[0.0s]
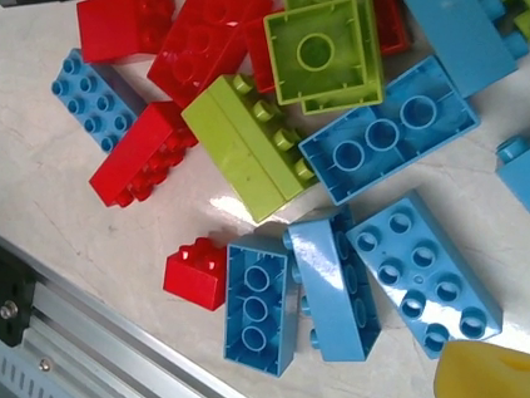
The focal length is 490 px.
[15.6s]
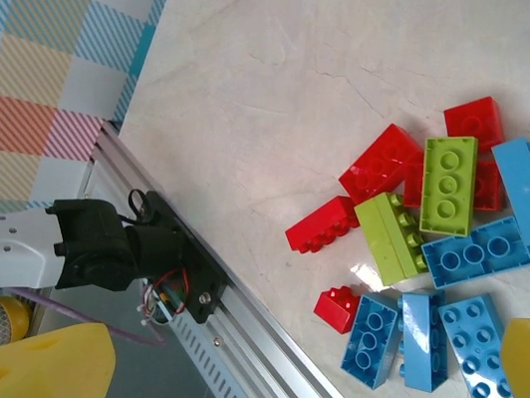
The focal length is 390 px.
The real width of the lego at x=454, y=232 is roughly 34mm.
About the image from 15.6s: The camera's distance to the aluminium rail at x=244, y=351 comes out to 411mm.
